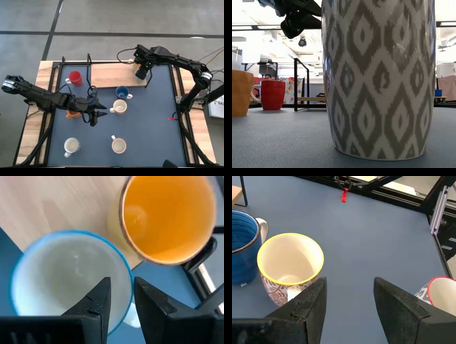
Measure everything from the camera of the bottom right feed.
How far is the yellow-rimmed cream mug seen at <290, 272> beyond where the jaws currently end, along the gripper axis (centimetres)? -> 16.0
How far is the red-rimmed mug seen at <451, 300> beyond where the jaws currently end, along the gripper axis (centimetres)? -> 12.4
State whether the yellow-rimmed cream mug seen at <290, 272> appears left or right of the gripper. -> left
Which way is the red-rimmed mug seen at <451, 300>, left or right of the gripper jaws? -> right
